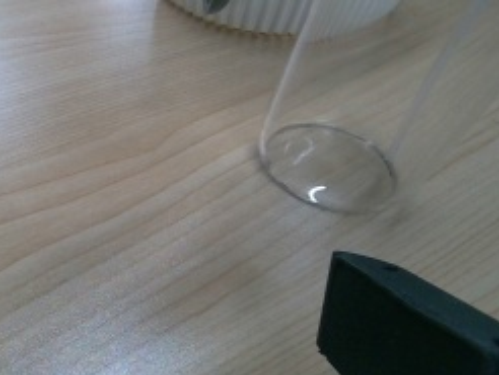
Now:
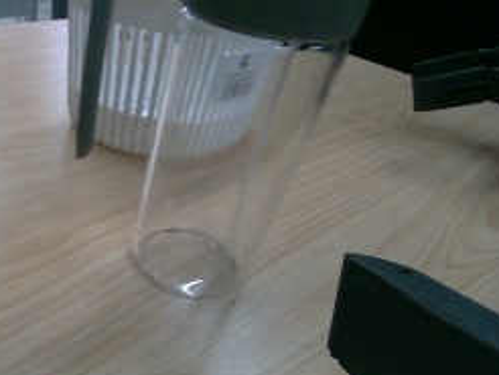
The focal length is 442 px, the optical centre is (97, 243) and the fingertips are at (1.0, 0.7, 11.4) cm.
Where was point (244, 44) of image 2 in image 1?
out of view
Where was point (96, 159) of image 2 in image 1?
[196, 38]
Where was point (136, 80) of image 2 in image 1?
out of view
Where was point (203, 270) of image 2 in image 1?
[353, 177]
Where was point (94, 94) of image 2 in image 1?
out of view
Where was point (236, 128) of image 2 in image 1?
out of view
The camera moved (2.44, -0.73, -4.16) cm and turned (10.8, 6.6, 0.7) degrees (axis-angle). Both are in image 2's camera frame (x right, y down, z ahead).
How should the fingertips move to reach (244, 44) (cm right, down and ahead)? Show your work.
In image 1: out of view, so can't triangulate
Estimated depth ≈ 13.5 cm
Right of the camera = (x − centre x) × depth ÷ focal length = (244 − 97) × 13.5 ÷ 442 = 4.5 cm
Down from the camera = (y − centre y) × depth ÷ focal length = (44 − 243) × 13.5 ÷ 442 = -6.1 cm
Offset = (right, down, depth) − fingertips = (4.5, -6.1, 13.5) − (1.0, 0.7, 11.4) = (3.5, -6.8, 2.1) cm
Between the fingers? no
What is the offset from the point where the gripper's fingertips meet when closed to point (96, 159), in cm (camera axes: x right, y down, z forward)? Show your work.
In image 1: (196, 38)
Lens distortion: small
Corrected for the turn = (196, 38) rotated by (-10.8, -6.6, -0.7) degrees = (137, 134)
Shift in x = 137 − 96 = 41 px
Pixels from centre = 137 − 97 = 40 px
Depth = (focal length × move right − pixels from centre × move ahead) ÷ shift = (442 × 2.44 − 40 × (-4.16)) ÷ 41 = (1078.48 − (-166.4)) ÷ 41 = 1244.88 ÷ 41 = 30.4 cm
Right of the camera = (x − centre x) × depth ÷ focal length = (96 − 97) × 30.4 ÷ 442 = -0.1 cm
Down from the camera = (y − centre y) × depth ÷ focal length = (159 − 243) × 30.4 ÷ 442 = -5.8 cm
Offset = (right, down, depth) − fingertips = (-0.1, -5.8, 30.4) − (1.0, 0.7, 11.4) = (-1.1, -6.5, 19.0) cm
Between the fingers? no
